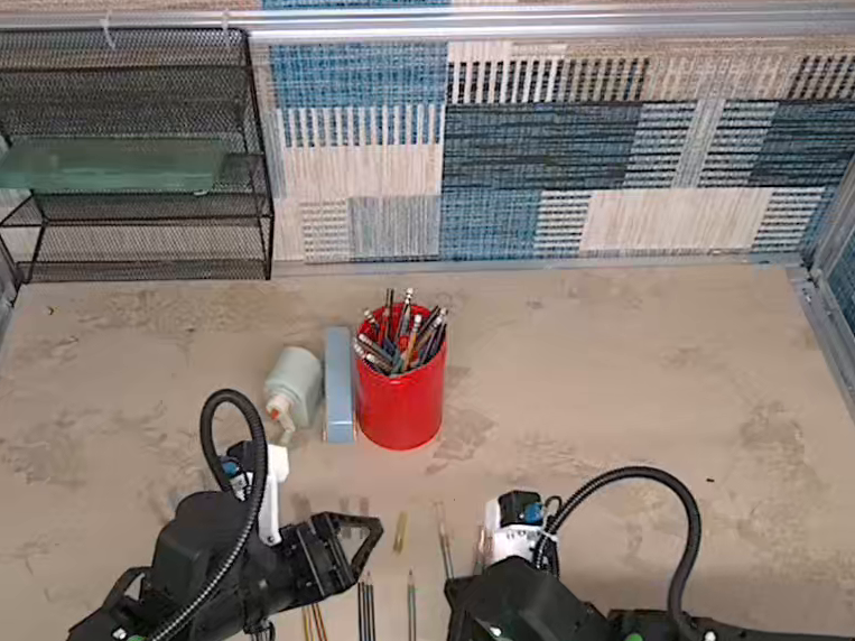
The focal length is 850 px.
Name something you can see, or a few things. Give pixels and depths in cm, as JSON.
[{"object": "dark blue pencil clear cap", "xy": [364, 612], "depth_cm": 90.6}]
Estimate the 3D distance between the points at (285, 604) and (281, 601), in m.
0.008
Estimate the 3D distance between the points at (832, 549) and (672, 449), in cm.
19.9
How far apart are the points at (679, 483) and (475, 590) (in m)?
0.191
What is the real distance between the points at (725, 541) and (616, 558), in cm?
12.6
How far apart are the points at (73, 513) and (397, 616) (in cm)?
40.0
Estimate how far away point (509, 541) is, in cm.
75.5
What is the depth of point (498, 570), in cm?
65.9
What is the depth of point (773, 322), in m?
1.170
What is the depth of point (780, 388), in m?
1.097
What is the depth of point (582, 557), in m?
0.952
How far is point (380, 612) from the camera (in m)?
0.906
